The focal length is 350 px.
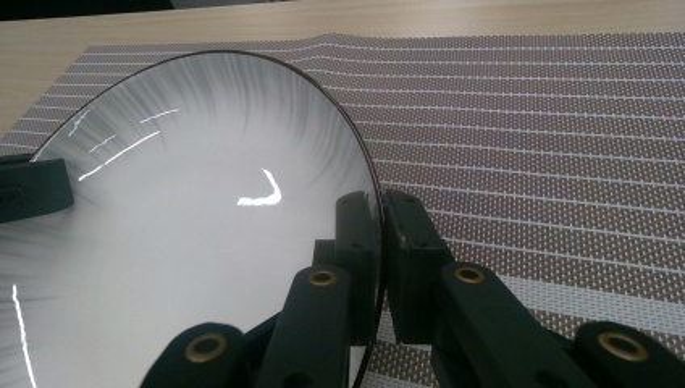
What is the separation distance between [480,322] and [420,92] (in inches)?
6.72

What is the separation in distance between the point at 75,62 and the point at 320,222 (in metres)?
0.298

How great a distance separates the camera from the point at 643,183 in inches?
5.92

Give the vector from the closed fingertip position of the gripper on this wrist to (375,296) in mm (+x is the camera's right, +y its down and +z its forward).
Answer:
(-1, 17, -33)

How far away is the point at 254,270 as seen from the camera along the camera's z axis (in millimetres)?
161

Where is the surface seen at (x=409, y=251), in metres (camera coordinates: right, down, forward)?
(0.014, 0.012, 0.075)

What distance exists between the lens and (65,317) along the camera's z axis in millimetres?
163

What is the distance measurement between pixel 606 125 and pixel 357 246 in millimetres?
161

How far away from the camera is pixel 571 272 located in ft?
0.449

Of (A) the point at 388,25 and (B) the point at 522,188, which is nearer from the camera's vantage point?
(B) the point at 522,188

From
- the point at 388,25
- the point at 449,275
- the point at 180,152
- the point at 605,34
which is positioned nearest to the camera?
the point at 449,275

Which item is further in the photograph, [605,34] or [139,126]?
[605,34]

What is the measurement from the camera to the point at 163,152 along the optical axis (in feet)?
0.587

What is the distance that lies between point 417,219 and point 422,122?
0.386 feet

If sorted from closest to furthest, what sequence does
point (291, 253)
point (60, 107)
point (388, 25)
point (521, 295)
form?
point (521, 295)
point (291, 253)
point (388, 25)
point (60, 107)

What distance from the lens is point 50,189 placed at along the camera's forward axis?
0.529ft

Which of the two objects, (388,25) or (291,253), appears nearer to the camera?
(291,253)

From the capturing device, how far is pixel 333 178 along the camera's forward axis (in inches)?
5.80

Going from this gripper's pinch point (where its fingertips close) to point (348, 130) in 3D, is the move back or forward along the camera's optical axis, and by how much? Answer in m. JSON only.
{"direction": "forward", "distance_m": 0.019}

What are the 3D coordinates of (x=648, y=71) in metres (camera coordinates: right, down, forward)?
(0.160, -0.063, 0.181)

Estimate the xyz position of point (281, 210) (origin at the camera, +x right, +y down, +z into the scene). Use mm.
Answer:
(-28, 8, 166)

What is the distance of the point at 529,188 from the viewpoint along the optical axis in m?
0.160

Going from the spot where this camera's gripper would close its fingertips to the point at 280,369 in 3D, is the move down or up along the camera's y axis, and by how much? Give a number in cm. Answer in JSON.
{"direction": "down", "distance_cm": 1.8}

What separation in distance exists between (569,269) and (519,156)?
58mm

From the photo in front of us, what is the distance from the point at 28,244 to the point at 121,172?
54mm

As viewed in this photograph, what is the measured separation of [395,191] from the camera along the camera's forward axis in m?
0.108

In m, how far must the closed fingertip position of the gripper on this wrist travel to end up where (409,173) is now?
0.071
